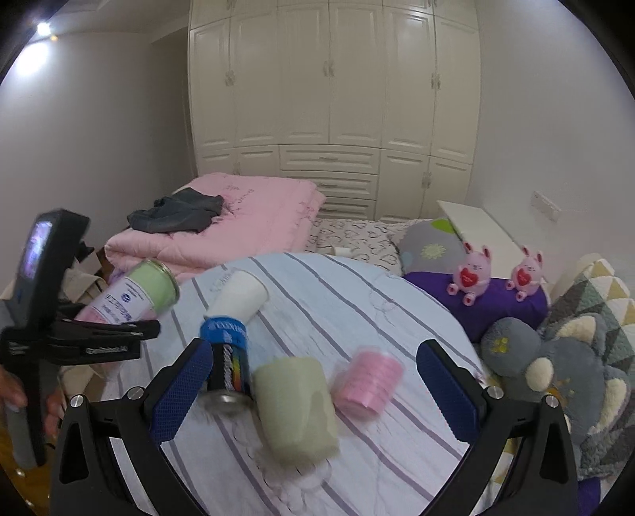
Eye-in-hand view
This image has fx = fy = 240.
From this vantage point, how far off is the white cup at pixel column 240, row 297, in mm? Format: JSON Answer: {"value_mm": 324}
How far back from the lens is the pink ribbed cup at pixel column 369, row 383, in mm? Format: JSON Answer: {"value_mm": 223}
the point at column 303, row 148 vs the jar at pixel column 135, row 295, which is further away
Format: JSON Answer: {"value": "point at column 303, row 148"}
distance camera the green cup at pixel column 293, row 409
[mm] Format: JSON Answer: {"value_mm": 192}
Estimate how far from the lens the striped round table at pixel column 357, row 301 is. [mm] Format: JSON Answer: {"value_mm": 387}
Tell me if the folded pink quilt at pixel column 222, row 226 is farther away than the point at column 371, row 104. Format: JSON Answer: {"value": false}
